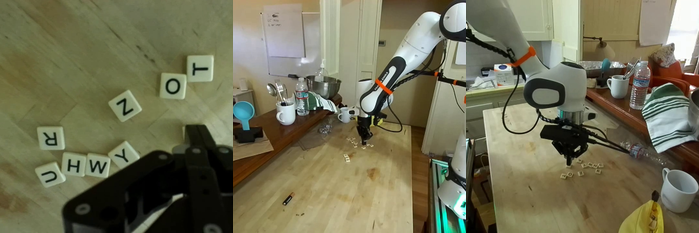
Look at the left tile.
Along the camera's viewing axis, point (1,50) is 18.1 cm out.
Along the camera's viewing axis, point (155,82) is 17.4 cm out.
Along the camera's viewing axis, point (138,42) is 16.7 cm out.
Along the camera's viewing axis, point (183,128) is 18.2 cm out.
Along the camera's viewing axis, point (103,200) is 9.2 cm out.
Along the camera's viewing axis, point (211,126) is 17.9 cm out.
